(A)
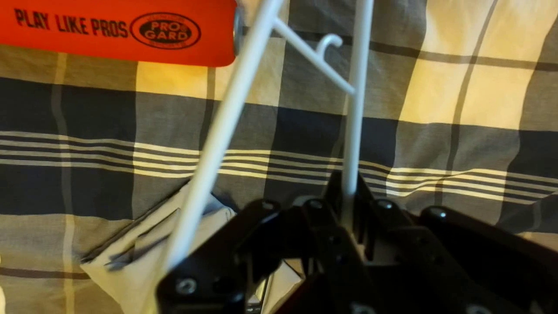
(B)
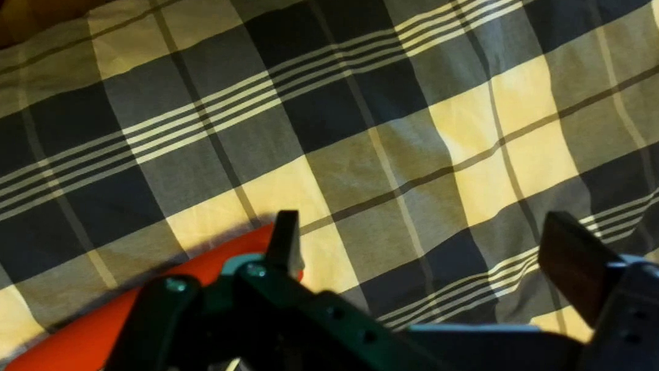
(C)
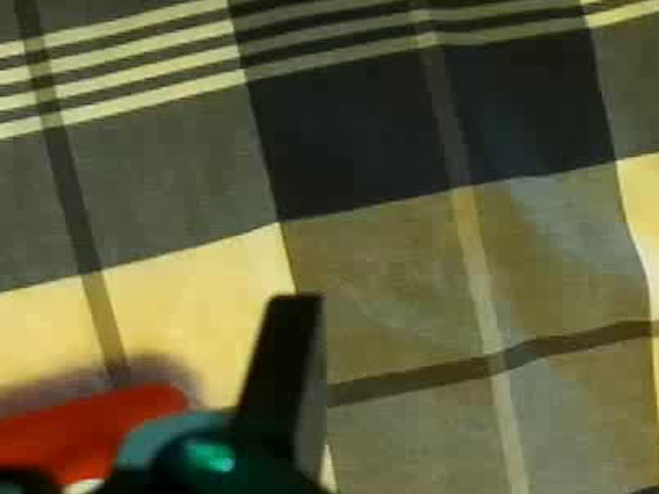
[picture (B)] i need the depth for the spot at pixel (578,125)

Around 54 cm.

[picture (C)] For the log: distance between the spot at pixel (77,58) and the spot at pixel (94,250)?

Around 8 cm.

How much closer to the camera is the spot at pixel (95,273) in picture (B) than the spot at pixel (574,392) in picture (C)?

7 cm.

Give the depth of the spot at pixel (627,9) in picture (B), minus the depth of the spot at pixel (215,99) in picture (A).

16 cm.

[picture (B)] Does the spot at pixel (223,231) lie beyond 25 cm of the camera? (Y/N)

Y.

